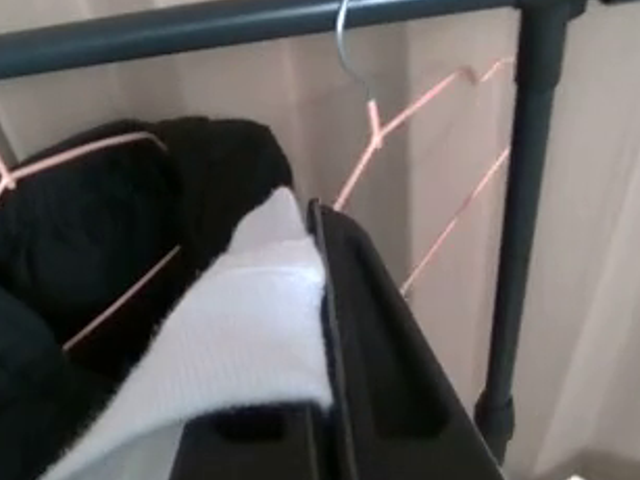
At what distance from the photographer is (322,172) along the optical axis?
740 millimetres

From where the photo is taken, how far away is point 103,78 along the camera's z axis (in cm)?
61.7

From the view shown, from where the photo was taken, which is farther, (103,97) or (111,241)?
(103,97)

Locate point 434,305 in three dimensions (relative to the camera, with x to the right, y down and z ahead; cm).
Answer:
(14.7, 8.5, 89.2)

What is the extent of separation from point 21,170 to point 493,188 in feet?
1.716

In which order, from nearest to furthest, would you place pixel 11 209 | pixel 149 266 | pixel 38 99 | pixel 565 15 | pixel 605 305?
1. pixel 565 15
2. pixel 11 209
3. pixel 149 266
4. pixel 38 99
5. pixel 605 305

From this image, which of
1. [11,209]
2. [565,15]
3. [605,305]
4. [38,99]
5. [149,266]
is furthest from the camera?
[605,305]

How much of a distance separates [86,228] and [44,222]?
1.35 inches

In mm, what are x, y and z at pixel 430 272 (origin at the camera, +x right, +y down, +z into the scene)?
(133, 39, 834)

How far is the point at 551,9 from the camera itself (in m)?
0.313

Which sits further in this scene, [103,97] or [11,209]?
[103,97]

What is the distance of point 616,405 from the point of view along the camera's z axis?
1.058m

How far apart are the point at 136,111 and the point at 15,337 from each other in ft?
1.005

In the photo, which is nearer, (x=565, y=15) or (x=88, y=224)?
(x=565, y=15)

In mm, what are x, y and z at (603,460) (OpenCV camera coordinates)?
(475, 371, 1173)

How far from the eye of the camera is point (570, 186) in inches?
29.89

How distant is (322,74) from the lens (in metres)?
0.655

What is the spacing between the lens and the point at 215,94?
25.88 inches

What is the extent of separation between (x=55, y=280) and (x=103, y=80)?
0.245m

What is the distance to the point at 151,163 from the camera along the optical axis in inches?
19.13

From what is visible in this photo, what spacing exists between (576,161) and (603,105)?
0.071 metres

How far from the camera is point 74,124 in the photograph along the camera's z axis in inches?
25.20

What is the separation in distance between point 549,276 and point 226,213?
1.617 feet
